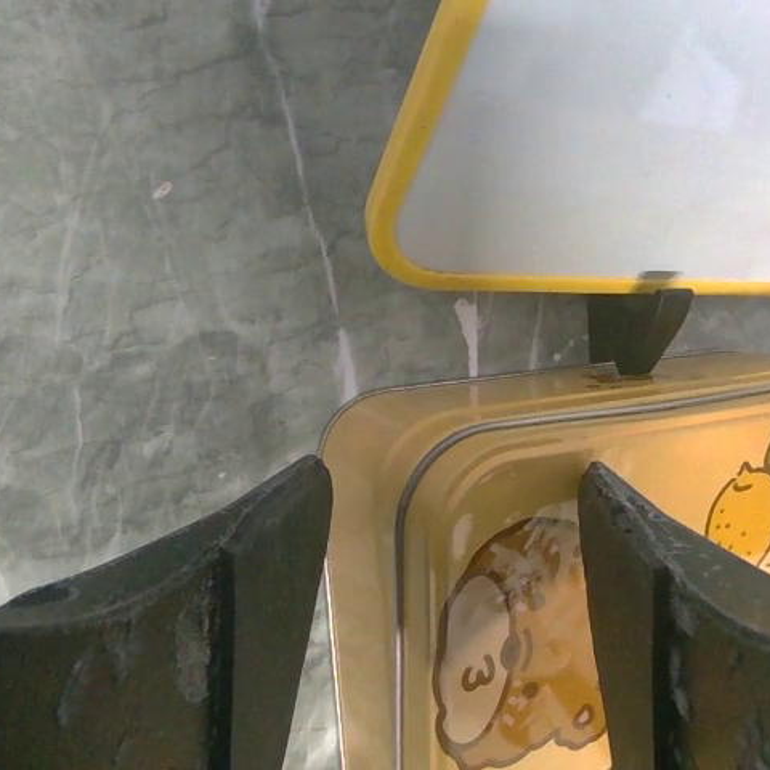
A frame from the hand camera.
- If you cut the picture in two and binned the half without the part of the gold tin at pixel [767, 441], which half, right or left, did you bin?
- Left
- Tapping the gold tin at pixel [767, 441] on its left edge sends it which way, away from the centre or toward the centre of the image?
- Away from the centre
